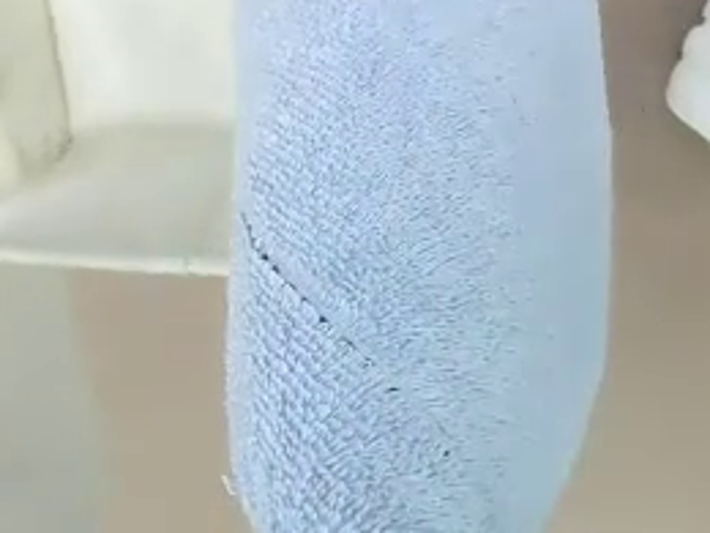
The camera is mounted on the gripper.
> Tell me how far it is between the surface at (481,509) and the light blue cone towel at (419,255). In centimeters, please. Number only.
3.6
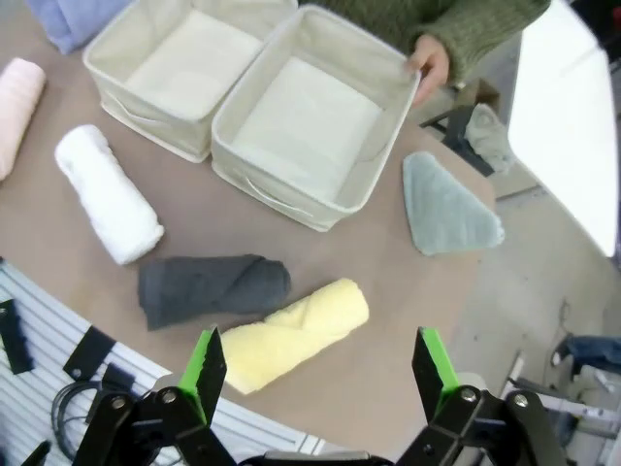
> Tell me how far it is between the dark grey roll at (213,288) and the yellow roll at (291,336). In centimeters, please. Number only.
12.0
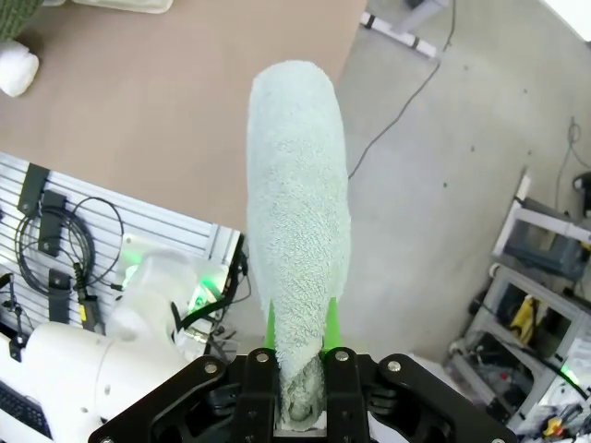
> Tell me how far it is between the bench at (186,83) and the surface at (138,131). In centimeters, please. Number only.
10.9
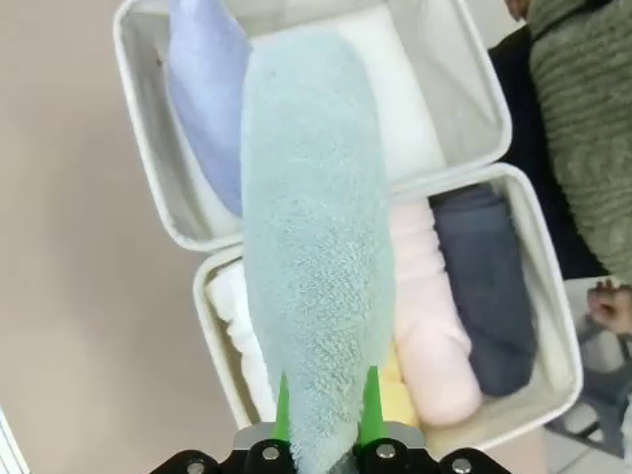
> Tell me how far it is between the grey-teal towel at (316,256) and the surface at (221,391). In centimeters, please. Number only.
37.7
